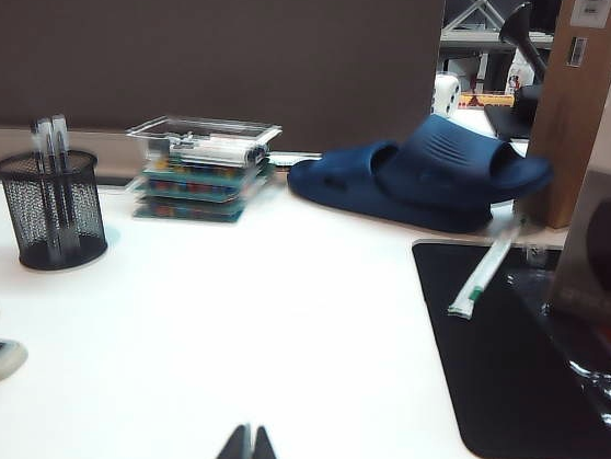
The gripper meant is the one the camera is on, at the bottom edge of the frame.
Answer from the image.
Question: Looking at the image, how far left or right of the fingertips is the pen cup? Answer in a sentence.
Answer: Measured sideways from the fingers, the position of the pen cup is 222 millimeters left.

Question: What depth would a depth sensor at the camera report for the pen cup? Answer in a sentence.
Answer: The pen cup has a depth from the camera of 460 millimeters.

